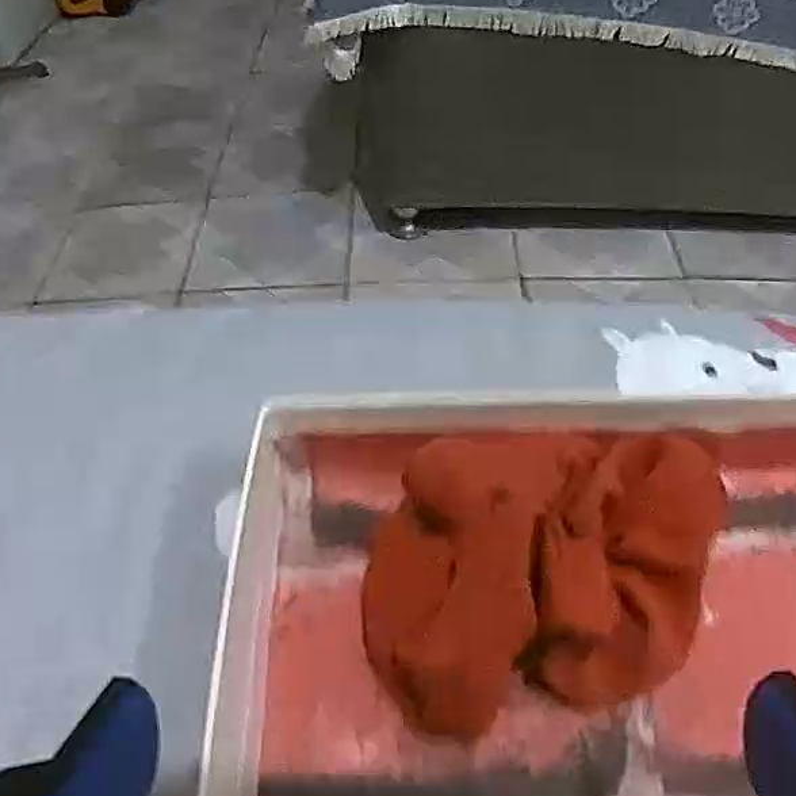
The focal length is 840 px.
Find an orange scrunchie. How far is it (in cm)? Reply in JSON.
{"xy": [553, 559], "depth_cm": 18.2}
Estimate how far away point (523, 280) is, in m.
1.459
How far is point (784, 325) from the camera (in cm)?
29.6
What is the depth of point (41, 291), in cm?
146.9
